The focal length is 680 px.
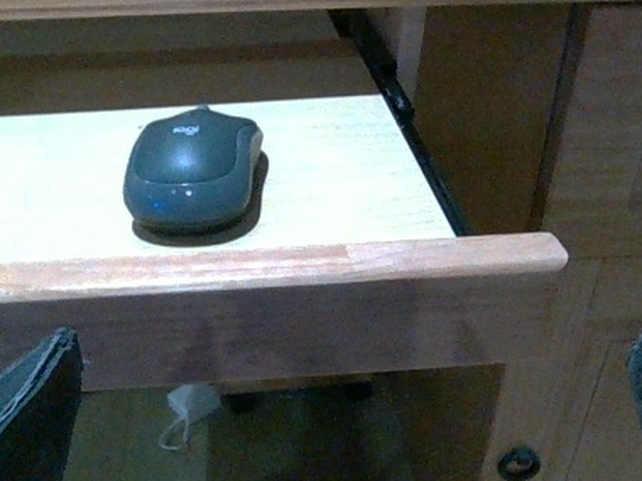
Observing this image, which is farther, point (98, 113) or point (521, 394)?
point (521, 394)

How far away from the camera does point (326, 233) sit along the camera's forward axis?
0.282m

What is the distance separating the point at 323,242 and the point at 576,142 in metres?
0.265

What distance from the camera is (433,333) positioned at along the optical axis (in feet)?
0.799

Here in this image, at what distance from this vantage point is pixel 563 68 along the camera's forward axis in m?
0.446

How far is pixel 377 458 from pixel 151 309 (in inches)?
36.56

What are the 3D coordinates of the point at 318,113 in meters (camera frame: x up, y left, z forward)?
(0.072, 0.002, 0.378)

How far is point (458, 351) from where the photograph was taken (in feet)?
0.817

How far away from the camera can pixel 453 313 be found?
0.788ft

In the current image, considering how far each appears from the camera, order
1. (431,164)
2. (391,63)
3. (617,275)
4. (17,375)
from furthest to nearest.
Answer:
(617,275) > (391,63) > (431,164) > (17,375)

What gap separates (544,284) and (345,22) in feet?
0.920

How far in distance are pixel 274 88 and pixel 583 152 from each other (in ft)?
0.724

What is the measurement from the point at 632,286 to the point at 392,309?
0.381 metres

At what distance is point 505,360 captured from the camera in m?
0.252

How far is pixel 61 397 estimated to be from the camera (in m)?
0.094

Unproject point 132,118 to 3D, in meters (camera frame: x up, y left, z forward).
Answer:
(0.069, 0.107, 0.374)

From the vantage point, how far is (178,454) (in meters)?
1.095

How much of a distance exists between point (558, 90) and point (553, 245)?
25.1 cm

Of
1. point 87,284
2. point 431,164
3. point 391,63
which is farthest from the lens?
point 391,63

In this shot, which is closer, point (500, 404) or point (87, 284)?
point (87, 284)

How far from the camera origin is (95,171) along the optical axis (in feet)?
1.070

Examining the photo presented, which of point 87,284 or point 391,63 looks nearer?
point 87,284

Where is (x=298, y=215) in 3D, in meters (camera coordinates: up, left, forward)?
(0.011, 0.010, 0.294)
